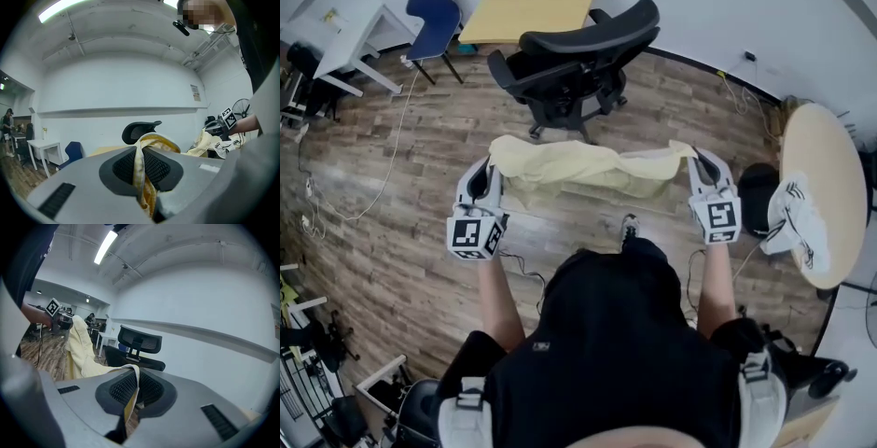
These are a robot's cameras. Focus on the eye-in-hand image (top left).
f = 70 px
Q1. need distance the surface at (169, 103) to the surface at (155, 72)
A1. 0.85 metres

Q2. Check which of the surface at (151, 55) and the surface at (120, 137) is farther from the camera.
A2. the surface at (151, 55)

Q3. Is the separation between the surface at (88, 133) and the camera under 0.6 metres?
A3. nope

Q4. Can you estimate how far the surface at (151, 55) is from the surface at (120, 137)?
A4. 2.32 metres

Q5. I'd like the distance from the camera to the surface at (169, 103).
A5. 1.45 metres

